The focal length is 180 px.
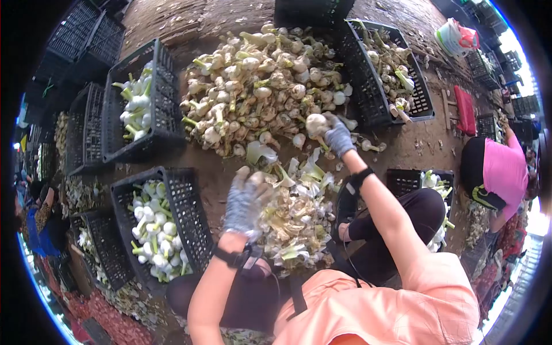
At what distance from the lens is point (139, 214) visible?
1.572ft

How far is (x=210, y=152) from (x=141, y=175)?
1.030 ft

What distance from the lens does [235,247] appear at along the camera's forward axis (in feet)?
0.977

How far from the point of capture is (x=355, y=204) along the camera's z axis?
0.675 m

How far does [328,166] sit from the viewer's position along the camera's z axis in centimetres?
70.7

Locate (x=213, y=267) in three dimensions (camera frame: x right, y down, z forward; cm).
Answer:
(-12.8, 17.1, 27.8)

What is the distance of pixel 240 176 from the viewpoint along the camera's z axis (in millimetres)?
388

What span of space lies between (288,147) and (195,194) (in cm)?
41.4

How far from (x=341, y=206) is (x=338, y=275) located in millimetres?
307

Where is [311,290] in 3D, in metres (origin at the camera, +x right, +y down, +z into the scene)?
(0.073, 0.293, 0.377)

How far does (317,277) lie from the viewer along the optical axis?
1.342 ft

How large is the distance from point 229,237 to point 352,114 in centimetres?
67.8

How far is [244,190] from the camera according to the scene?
1.073 feet

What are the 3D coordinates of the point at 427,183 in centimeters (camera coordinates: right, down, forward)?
(60.4, 3.4, 54.9)

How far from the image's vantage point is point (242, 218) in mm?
310

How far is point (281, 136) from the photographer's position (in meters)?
0.662

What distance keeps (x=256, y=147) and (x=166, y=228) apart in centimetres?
43.3
